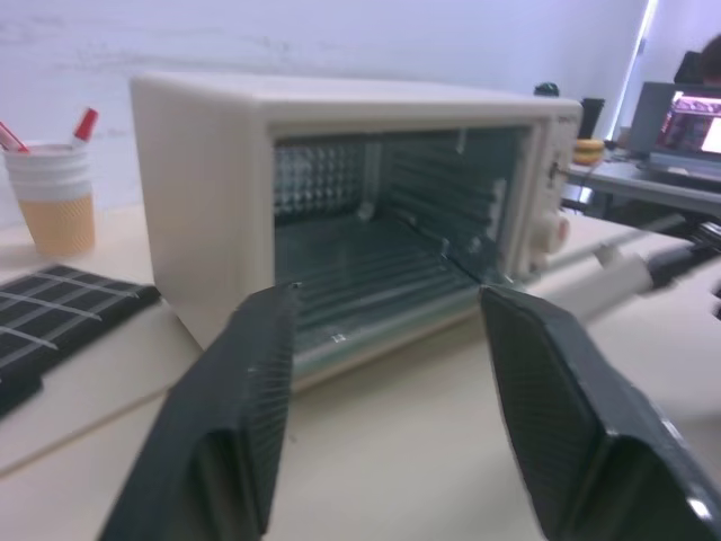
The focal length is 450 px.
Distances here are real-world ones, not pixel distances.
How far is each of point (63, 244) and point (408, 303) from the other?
0.365 metres

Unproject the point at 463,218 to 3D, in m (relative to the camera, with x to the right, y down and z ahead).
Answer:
(0.094, -0.050, 0.408)

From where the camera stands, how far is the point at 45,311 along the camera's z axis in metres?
0.331

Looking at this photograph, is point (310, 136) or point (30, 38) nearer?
point (310, 136)

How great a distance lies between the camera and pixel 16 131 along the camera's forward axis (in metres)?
0.494

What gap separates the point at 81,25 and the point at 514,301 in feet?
2.007

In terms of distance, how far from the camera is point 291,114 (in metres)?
0.197

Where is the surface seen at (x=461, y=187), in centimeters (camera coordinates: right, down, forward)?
(9.1, -7.6, 40.1)

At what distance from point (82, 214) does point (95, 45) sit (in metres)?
0.215

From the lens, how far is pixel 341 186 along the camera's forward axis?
47.2 centimetres

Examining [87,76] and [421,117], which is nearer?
[421,117]

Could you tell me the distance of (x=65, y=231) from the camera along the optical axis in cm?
45.1

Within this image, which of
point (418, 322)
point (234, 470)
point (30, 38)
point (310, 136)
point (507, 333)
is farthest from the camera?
point (30, 38)

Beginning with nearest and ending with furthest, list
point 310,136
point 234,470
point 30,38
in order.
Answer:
point 234,470, point 310,136, point 30,38

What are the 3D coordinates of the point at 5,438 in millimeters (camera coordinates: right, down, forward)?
(-199, 94, 246)

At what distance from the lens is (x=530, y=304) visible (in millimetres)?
81

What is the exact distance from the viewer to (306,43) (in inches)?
28.13

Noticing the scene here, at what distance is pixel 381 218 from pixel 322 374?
27.2 cm

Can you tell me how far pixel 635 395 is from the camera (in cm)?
6.4

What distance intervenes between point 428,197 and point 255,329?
0.383m

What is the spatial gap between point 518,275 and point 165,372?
11.68 inches

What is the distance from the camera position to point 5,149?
16.79 inches
